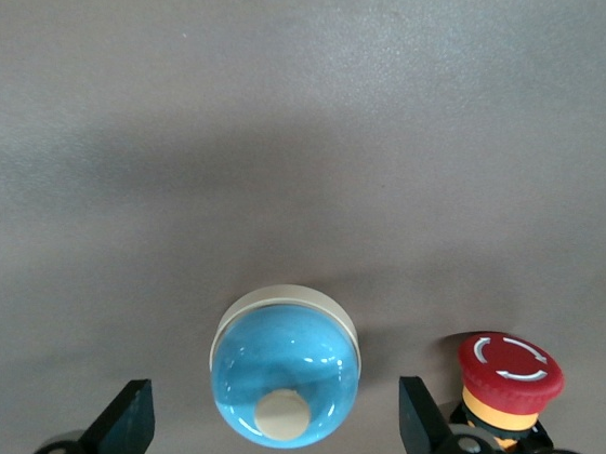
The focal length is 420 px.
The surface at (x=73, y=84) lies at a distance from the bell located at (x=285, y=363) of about 13.0 cm.
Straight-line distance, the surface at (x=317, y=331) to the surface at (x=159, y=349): 7.8 cm.
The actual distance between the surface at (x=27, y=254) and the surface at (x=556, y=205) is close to 21.9 cm.
